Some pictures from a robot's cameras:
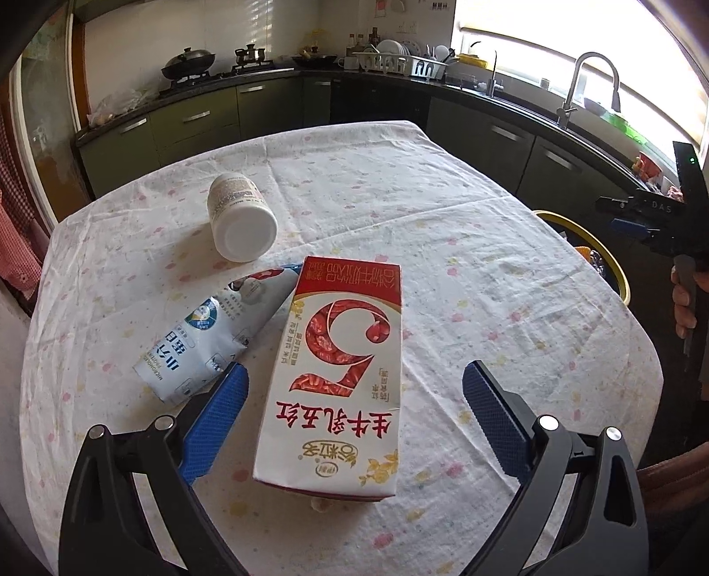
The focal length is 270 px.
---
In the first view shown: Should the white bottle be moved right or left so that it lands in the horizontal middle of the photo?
Right.
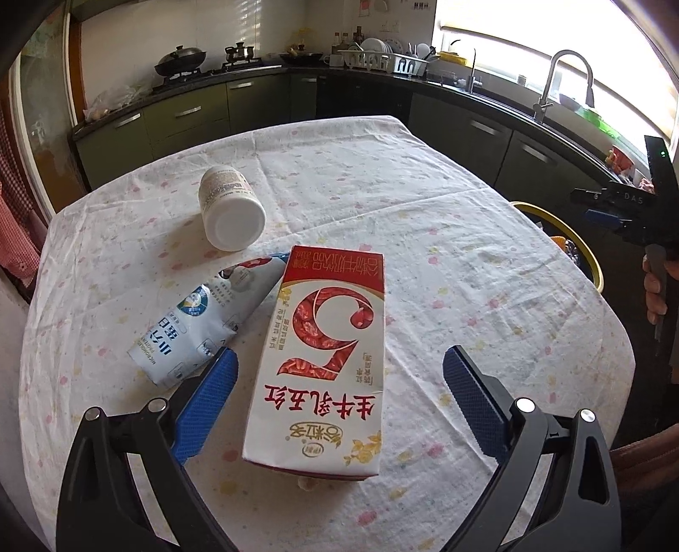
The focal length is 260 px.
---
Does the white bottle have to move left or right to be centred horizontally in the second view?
Right.
